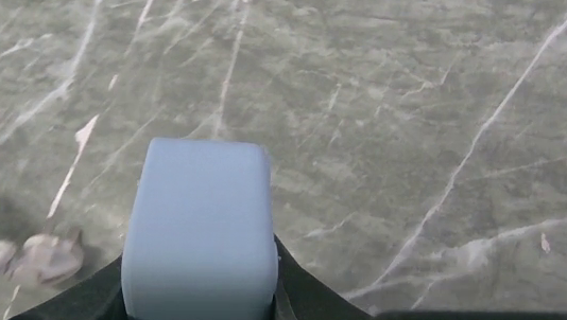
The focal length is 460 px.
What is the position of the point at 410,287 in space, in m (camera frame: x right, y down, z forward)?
(0.062, 0.063, 0.232)

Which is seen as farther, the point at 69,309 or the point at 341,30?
the point at 341,30

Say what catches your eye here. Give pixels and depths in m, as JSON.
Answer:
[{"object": "pale blue plug", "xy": [200, 213], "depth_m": 0.095}]

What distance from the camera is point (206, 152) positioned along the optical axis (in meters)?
0.110

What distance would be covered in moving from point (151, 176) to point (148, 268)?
2.3cm

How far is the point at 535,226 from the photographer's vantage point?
23.2 cm

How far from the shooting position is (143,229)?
91 mm

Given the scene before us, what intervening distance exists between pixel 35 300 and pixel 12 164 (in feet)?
0.301

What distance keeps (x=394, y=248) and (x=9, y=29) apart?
0.302m

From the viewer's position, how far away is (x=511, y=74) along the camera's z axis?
253mm

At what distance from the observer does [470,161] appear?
0.802 ft

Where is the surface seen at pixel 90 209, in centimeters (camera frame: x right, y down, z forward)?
(-11.8, 3.0, 27.0)

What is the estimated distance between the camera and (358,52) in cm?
27.0

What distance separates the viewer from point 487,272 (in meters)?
0.229

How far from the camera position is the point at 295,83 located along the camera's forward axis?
0.888ft

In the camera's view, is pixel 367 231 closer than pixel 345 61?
Yes

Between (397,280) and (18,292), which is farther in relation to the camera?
(18,292)

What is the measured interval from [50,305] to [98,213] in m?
0.203
